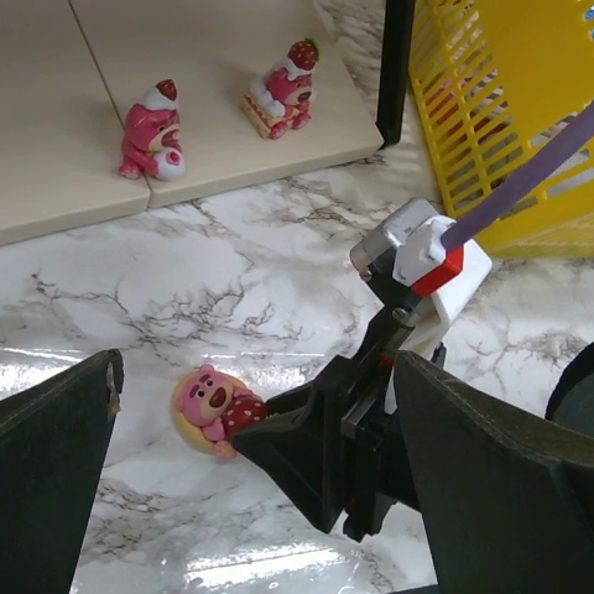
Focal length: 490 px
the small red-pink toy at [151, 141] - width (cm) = 3.5
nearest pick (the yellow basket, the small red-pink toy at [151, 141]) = small red-pink toy
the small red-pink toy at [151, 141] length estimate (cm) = 5.2
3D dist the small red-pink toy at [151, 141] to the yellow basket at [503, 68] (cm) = 30.5
